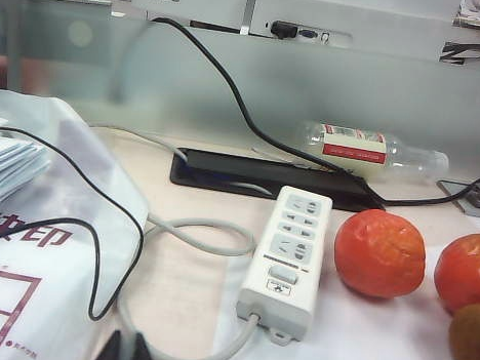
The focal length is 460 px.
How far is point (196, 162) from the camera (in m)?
0.604
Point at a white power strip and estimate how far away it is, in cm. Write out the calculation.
Pixel: (285, 265)
Edges: (253, 256), (320, 274)
Size in pixels = √((320 - 253)² + (274 - 256)²) = 69 px
Real size ≈ 5.5 cm
Depth = focal length · real size / size in pixels = 460 · 5.5 / 69 = 36.7 cm
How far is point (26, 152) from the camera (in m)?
0.412
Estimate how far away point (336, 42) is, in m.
0.758
